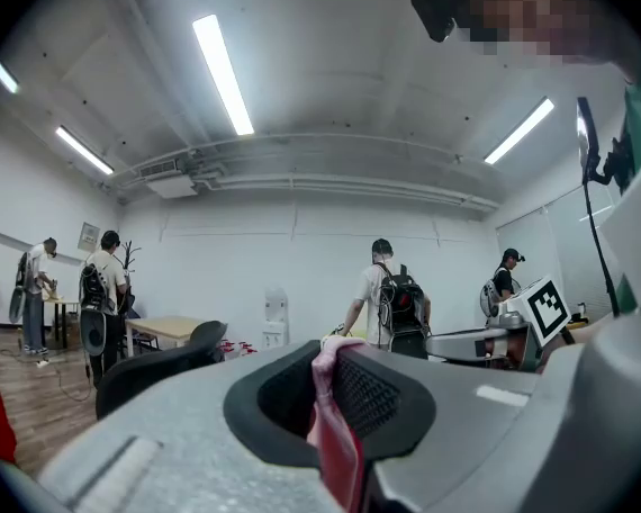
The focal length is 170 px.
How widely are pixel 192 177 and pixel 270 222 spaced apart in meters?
1.535

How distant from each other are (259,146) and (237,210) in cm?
118.3

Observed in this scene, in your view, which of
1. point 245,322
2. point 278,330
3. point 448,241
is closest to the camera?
point 278,330

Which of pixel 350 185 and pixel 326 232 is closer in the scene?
pixel 350 185

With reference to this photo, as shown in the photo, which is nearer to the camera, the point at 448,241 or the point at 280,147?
the point at 280,147

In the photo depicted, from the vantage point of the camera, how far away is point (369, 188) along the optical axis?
239.5 centimetres

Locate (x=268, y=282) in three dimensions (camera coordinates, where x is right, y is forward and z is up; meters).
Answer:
(-0.797, 2.513, -0.401)

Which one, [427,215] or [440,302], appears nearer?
[440,302]

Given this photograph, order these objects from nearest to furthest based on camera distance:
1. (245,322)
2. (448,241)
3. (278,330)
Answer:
(278,330)
(245,322)
(448,241)

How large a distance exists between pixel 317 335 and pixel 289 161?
3.022 m

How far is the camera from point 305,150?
2.537 meters

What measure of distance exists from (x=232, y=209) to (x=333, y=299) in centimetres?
234.3

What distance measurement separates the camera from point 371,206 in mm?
2889

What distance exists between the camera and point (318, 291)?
8.196 ft

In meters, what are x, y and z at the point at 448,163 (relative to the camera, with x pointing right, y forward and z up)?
(2.377, 2.505, 1.757)

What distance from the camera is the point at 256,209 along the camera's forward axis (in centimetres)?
281.9

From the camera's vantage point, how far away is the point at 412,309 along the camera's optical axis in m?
1.141

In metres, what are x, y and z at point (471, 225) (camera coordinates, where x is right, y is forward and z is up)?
(3.233, 2.891, 0.681)

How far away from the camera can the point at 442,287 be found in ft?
8.387

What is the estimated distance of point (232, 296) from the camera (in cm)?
245.0

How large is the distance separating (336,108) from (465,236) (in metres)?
3.329

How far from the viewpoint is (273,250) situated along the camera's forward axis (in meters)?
2.643

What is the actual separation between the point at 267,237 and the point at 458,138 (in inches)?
152.09
